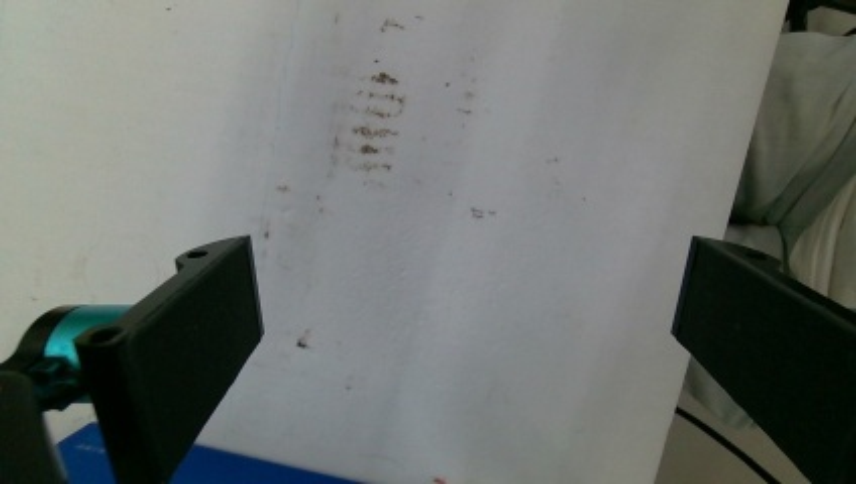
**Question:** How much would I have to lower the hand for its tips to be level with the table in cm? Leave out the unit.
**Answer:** 17.0

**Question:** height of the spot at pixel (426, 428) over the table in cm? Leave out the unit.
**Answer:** 0.0

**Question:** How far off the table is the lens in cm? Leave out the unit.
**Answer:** 28.2

